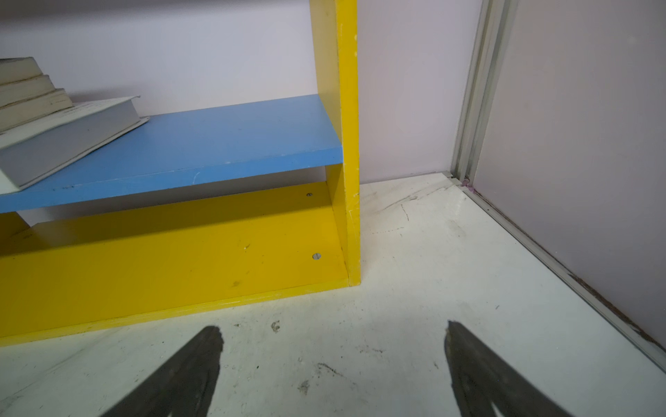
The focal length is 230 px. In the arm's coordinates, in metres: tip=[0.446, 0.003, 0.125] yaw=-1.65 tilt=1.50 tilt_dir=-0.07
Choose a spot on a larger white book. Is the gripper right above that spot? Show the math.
Larger white book: pixel (71, 141)
Where the gripper would land: below the picture
Gap right in the picture ~ -0.204 m
Gap up in the picture ~ 0.134 m
Picture right, in the arm's axes = (cos(yaw), sin(yaw)) = (cos(-1.65), sin(-1.65)) = (-0.079, -0.997)
Picture up, in the arm's axes = (-sin(yaw), cos(yaw)) = (0.997, -0.079)
Move = gap right * picture right + gap up * picture up = -0.204 * (-0.079, -0.997) + 0.134 * (0.997, -0.079) = (0.150, 0.193) m
Target = tip + move = (0.446, 0.003) + (0.150, 0.193) = (0.596, 0.196) m
Length of the move = sqrt(0.150**2 + 0.193**2) = 0.244 m
Lined up (within 0.02 m)? 0.244 >= 0.02, so no
